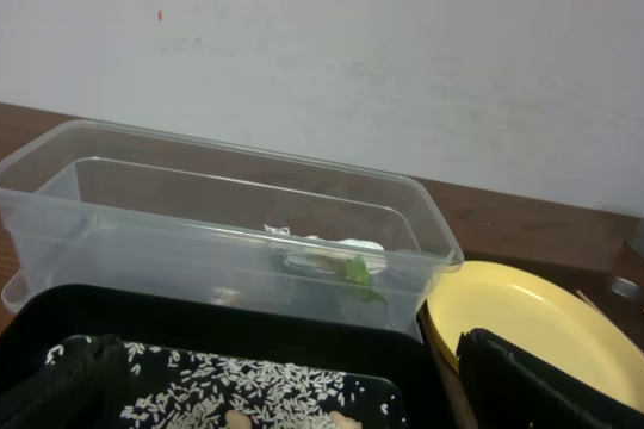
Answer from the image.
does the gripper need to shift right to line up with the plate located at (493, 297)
Yes
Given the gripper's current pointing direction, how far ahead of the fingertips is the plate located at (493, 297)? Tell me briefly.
About 9 in, forward only.
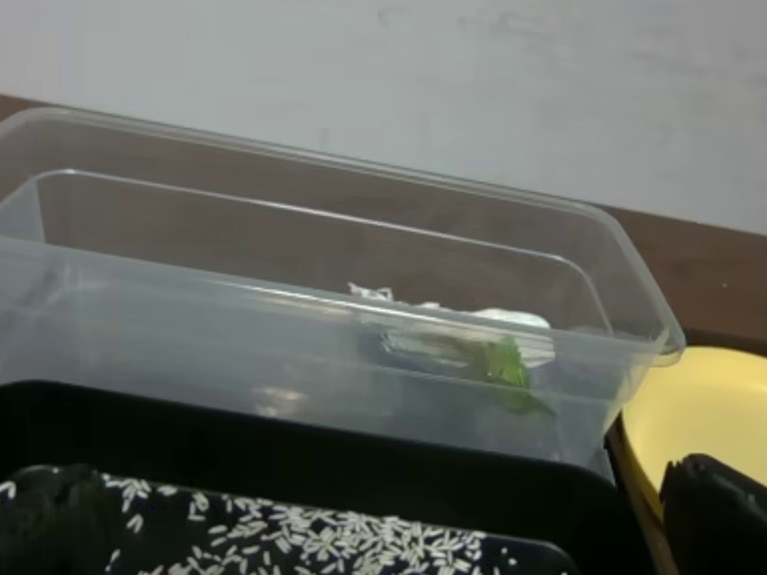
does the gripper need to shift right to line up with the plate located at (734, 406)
Yes
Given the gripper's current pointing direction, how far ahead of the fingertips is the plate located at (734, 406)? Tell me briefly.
About 9 in, forward only.
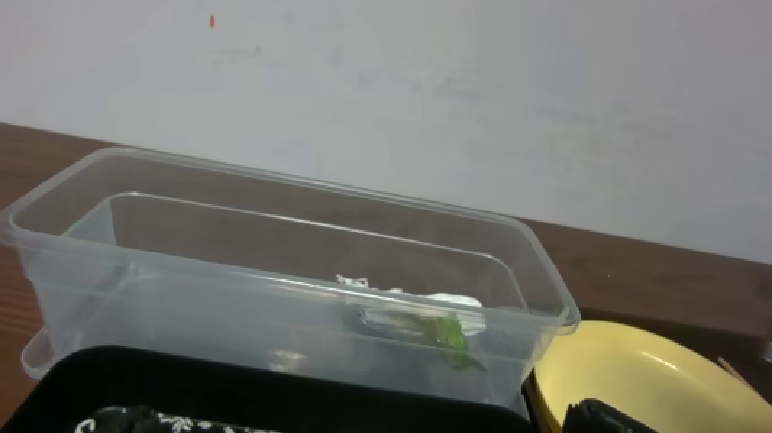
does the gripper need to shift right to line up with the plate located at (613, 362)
Yes
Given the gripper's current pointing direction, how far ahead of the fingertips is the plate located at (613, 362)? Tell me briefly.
About 9 in, forward only.
